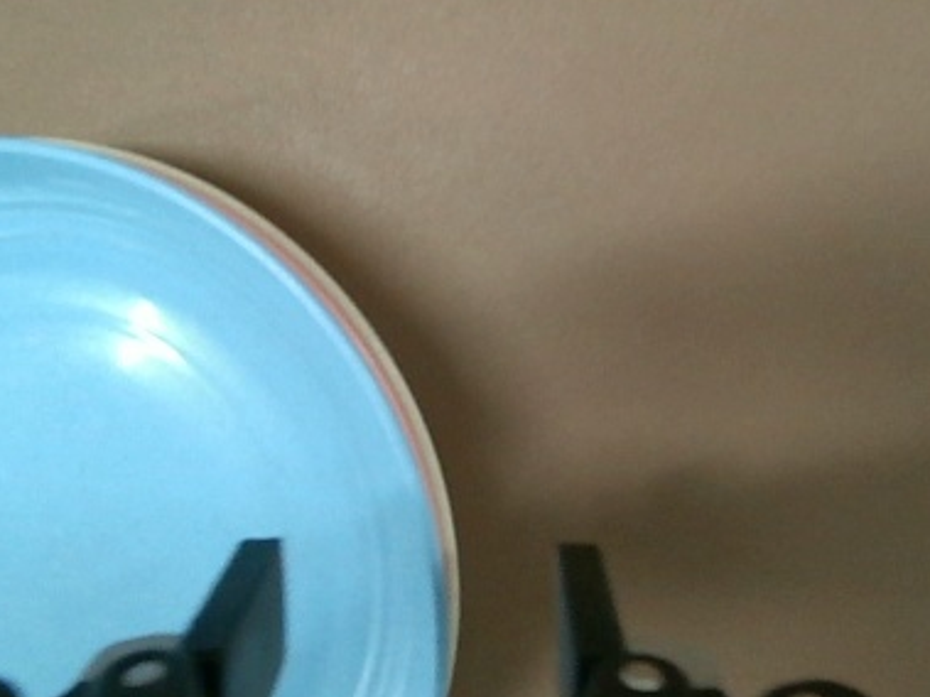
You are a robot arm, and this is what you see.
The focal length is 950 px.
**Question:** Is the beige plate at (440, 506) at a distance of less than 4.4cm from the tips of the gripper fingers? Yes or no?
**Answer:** Yes

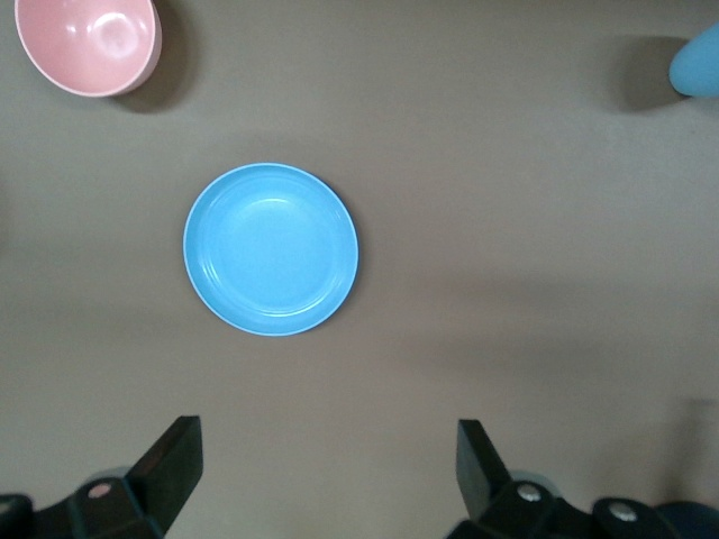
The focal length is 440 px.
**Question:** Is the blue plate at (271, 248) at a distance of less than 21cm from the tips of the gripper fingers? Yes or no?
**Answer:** No

